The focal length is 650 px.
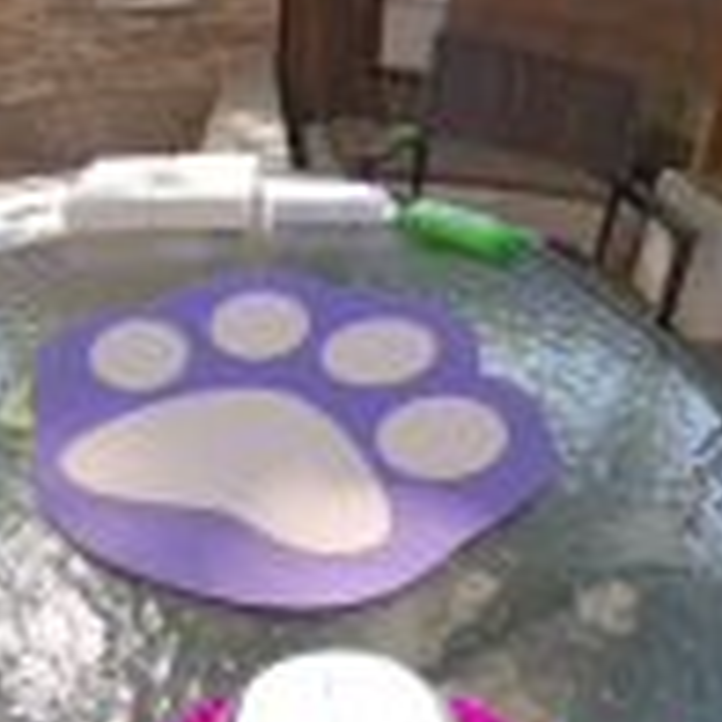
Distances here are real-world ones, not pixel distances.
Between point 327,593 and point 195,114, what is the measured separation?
3138mm

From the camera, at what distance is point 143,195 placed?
0.489 m

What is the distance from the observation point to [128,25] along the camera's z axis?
267.0cm

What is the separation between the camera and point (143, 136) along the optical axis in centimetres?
296.0

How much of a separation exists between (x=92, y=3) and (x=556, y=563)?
3.259 metres

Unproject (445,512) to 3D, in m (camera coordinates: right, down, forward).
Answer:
(0.037, 0.064, 0.271)

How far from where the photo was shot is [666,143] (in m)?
3.170

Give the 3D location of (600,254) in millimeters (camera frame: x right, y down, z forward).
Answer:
(569, -270, 1457)

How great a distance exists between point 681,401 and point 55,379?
37.3 cm

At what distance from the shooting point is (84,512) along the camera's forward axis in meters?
0.248

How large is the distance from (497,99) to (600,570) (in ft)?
4.360

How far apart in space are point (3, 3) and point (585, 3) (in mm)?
3050

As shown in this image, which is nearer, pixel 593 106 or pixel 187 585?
pixel 187 585

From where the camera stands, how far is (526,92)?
4.438ft

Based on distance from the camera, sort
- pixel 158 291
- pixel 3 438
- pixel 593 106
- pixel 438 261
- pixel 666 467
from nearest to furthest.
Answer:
pixel 3 438 < pixel 666 467 < pixel 158 291 < pixel 438 261 < pixel 593 106

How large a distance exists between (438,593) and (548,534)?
64 mm

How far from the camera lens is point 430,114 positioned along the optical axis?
1.397m

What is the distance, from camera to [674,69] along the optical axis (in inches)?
131.23

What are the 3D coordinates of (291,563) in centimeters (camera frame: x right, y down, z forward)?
(-2.7, 7.7, 23.9)

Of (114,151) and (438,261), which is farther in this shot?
(114,151)

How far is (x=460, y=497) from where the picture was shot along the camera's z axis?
0.281 m

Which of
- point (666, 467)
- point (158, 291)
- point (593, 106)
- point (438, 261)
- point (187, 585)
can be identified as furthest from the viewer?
point (593, 106)

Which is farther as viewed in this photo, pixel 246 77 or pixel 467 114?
pixel 246 77
